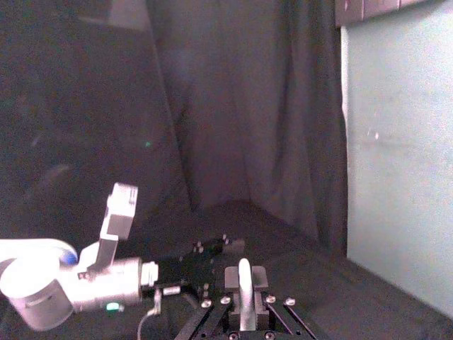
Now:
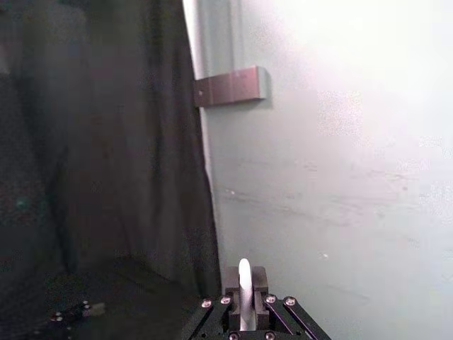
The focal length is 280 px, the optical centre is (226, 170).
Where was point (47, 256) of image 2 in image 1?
[174, 192]
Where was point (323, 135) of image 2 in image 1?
out of view
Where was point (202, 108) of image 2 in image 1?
[343, 28]
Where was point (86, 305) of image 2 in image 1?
[226, 240]
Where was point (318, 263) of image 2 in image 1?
out of view
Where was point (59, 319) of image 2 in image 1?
[201, 250]
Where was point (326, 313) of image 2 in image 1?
out of view
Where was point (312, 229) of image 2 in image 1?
out of view
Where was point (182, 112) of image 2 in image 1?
[318, 35]
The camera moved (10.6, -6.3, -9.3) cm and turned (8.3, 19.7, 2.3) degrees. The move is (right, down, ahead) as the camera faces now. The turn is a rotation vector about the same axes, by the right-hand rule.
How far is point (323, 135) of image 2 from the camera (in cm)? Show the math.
Match in image 1: out of view, so can't triangulate
Depth by eye ≈ 70.4 cm
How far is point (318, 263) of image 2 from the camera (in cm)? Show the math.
Match in image 1: out of view, so can't triangulate
Depth by eye ≈ 77.9 cm
